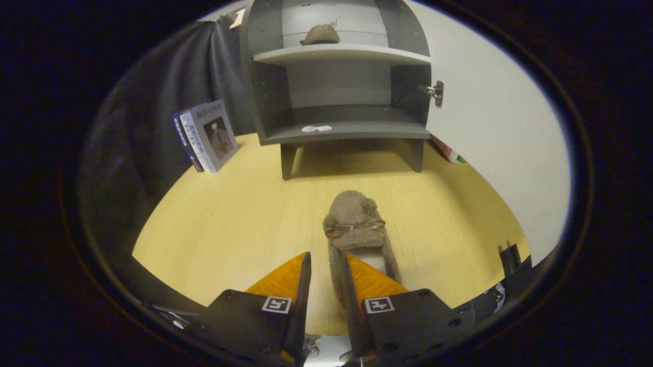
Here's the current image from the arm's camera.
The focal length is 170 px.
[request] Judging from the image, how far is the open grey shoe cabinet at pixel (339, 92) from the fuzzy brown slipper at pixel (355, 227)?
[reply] 20.8 inches.
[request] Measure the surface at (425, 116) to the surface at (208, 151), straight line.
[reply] 23.5 inches.
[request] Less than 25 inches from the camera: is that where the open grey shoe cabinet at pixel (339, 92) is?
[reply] Yep.
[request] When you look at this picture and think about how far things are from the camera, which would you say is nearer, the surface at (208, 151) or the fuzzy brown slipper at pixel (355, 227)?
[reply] The fuzzy brown slipper at pixel (355, 227).
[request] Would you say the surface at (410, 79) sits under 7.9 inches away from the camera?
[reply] Nope.
